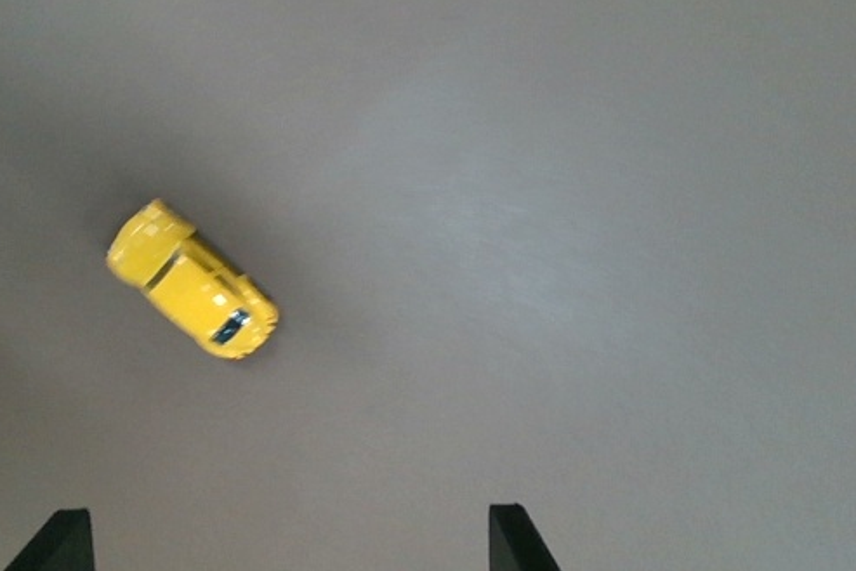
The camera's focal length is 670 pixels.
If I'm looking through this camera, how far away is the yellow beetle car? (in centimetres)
36.0 cm
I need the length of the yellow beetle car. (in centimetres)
9.8 cm
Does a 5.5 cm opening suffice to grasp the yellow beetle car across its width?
Yes
